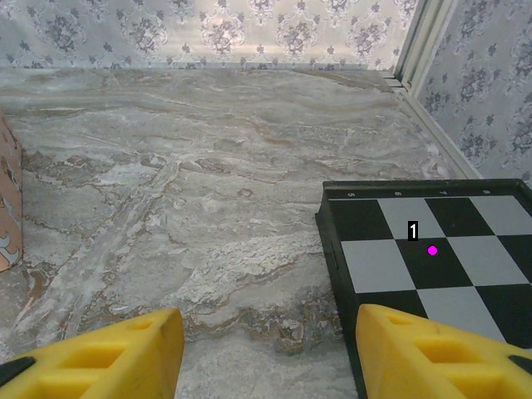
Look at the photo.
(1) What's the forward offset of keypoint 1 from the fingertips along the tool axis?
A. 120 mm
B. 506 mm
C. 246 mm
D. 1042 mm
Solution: A.
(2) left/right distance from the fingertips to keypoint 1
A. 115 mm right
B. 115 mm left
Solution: A.
